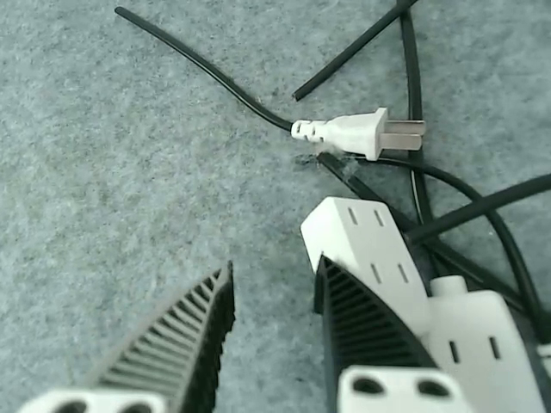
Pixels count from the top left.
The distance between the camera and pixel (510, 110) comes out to sixteen centimetres.
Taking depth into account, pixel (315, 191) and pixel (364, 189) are two centimetres apart.
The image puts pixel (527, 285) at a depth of thirteen centimetres.
